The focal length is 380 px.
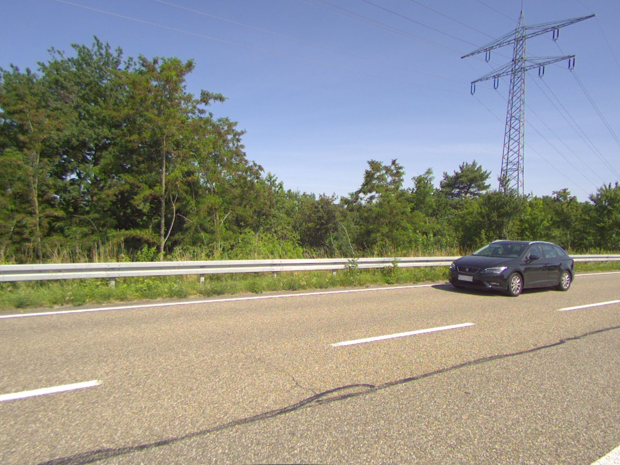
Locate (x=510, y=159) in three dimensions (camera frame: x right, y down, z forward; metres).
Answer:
(30.82, -10.80, 60.63)

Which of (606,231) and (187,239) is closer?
(187,239)

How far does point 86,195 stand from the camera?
61.2ft

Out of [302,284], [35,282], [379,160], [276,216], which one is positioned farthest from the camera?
[276,216]

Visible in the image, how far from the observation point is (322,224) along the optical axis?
850 inches

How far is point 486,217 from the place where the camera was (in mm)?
27956

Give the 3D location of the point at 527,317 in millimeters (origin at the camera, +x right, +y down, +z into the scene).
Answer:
(3980, 1495, 7197)

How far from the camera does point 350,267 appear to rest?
1149 cm

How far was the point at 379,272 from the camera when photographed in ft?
39.1

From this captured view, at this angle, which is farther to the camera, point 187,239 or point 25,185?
point 187,239

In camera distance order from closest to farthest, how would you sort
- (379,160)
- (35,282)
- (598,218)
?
1. (35,282)
2. (379,160)
3. (598,218)

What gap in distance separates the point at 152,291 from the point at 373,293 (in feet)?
16.8

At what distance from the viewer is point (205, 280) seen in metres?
9.08

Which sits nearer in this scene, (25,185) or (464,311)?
(464,311)

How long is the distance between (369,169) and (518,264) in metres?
12.8

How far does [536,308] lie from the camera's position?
318 inches

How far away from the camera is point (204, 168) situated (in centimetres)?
2068

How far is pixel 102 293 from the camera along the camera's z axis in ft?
24.8

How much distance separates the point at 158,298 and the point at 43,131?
12441 millimetres

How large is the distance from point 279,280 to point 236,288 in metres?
1.25

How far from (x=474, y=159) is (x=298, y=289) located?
2173 inches

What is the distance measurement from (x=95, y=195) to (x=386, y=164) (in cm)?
1593

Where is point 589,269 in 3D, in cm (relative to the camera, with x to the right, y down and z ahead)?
(1265, 162, 1797)
